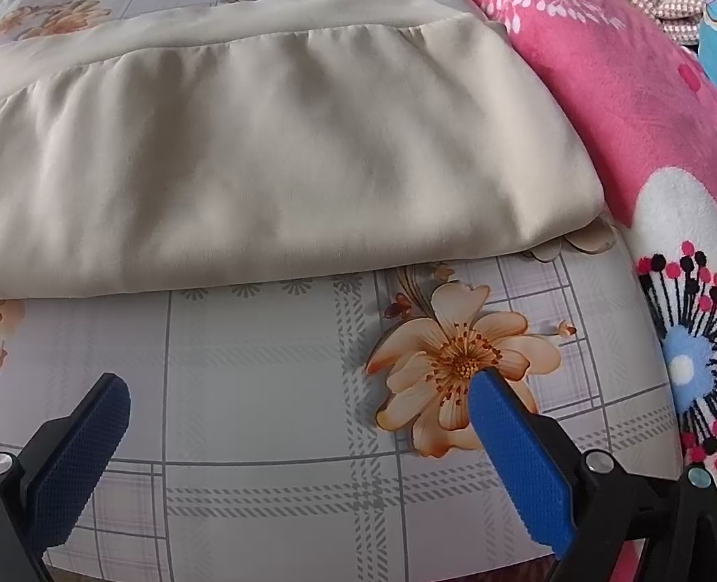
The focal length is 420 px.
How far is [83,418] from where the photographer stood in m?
0.079

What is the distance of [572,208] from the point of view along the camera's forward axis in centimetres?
19.3

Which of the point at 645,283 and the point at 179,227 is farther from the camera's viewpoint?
the point at 645,283

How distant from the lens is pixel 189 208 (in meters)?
0.183

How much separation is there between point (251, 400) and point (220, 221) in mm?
82

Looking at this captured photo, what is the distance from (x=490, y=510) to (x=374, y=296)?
0.117 m

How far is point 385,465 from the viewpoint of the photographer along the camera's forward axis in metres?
0.171

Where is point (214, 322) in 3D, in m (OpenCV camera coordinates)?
(-0.067, 0.015, 0.189)

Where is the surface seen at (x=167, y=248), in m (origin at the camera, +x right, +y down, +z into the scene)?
(-0.085, -0.018, 0.172)

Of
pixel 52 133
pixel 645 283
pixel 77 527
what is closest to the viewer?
pixel 77 527

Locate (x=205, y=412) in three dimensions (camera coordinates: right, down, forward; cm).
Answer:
(-6.6, 5.5, 17.1)

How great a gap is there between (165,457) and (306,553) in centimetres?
7.4

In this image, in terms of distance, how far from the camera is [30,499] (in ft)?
0.179

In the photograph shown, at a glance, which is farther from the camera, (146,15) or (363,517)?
(146,15)

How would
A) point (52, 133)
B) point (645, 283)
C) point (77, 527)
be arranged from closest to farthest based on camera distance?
point (77, 527) → point (52, 133) → point (645, 283)

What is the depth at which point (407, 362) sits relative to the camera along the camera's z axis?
19.2cm

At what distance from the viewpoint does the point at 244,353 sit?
18.5 cm

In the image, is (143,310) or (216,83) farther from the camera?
(216,83)

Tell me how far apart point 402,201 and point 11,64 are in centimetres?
31.8

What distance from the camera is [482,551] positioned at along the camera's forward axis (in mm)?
156

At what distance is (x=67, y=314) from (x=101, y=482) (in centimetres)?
8.9

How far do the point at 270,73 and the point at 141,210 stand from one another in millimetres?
107

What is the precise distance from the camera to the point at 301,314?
19.6 cm
